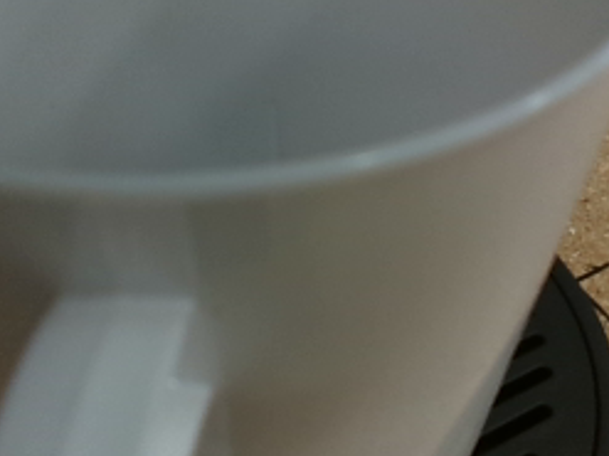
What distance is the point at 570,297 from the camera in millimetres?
158

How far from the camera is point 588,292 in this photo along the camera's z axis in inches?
7.80

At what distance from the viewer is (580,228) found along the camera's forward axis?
214mm

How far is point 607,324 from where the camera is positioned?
19.1 cm

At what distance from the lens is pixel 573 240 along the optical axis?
21.1cm

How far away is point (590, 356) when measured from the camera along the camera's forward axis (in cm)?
14.9

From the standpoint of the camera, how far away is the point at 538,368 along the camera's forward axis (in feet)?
0.483

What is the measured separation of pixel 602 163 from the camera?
0.233 m

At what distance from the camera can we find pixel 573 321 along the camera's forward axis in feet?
0.505
